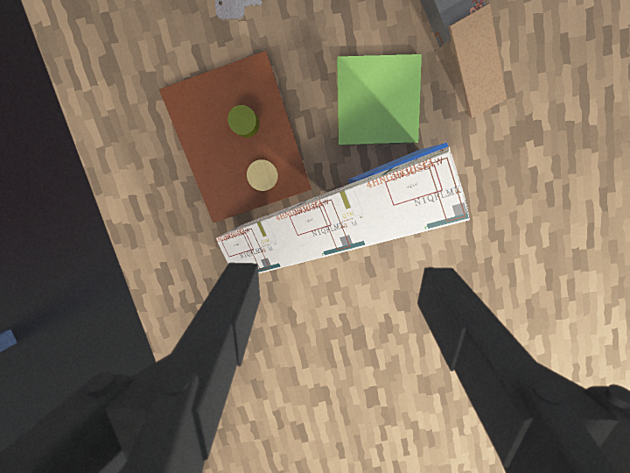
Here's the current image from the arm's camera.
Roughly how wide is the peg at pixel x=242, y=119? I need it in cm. 2.8 centimeters.
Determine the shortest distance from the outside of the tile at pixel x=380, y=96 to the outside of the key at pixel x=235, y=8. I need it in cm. 9.0 centimeters.
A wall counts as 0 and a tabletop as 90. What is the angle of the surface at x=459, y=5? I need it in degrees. 90 degrees.
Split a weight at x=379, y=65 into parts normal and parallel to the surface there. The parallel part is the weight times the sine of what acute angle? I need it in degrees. 0 degrees.
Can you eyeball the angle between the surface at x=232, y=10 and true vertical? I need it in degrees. 90 degrees.
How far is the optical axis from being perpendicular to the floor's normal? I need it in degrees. 79 degrees.
